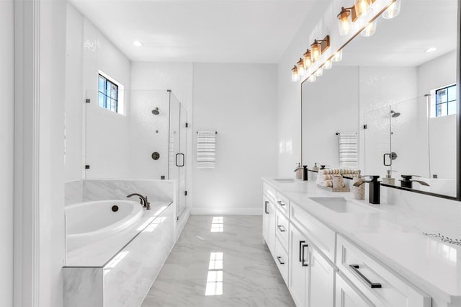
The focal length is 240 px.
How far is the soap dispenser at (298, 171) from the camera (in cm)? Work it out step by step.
Edge pixels: (298, 162), (298, 179)
True size ~ 19.9 cm
Apparent size = 179 - 162 = 17 px
Depth = focal length * true size / apparent size = 240 * 19.9 / 17 = 280.9 cm
